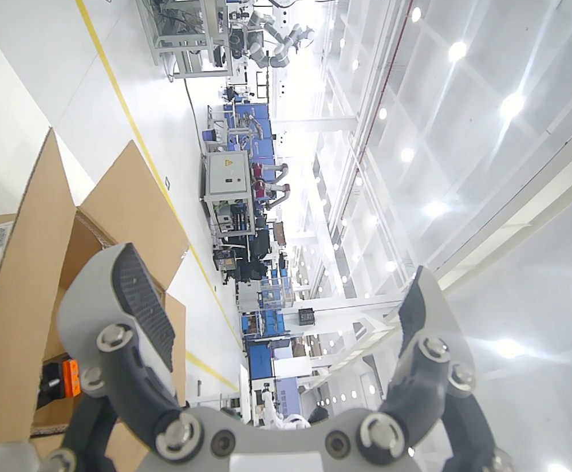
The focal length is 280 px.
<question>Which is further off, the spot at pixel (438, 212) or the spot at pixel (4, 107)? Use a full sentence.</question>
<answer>Comparing the spot at pixel (4, 107) and the spot at pixel (438, 212), the more distant object is the spot at pixel (438, 212).</answer>
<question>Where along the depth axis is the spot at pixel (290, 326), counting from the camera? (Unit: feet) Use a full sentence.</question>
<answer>The camera depth at the spot at pixel (290, 326) is 20.0 feet.</answer>
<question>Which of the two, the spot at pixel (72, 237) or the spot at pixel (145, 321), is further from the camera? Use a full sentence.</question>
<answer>Between the spot at pixel (72, 237) and the spot at pixel (145, 321), the more distant from the lens is the spot at pixel (72, 237).</answer>
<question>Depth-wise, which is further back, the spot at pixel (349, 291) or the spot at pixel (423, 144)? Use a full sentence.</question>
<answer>Between the spot at pixel (349, 291) and the spot at pixel (423, 144), the greater distance from the camera belongs to the spot at pixel (349, 291).</answer>
